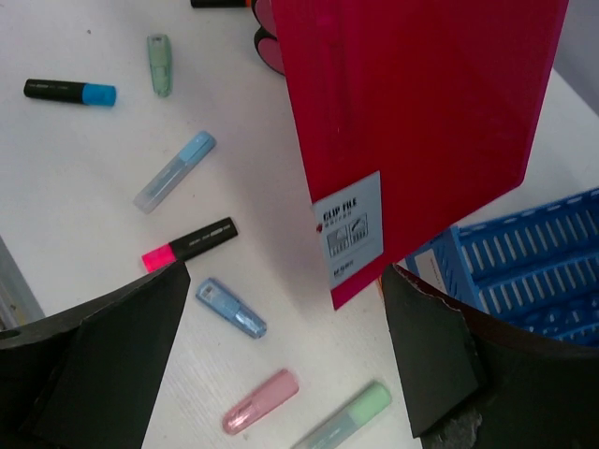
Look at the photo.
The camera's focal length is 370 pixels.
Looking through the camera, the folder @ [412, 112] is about 0.238 m away.
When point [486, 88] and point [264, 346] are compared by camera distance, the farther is point [264, 346].
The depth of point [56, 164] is 0.427 m.
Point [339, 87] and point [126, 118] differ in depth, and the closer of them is point [339, 87].
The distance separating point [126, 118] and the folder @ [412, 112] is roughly 0.357 m.
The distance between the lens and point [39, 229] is 0.408 m.
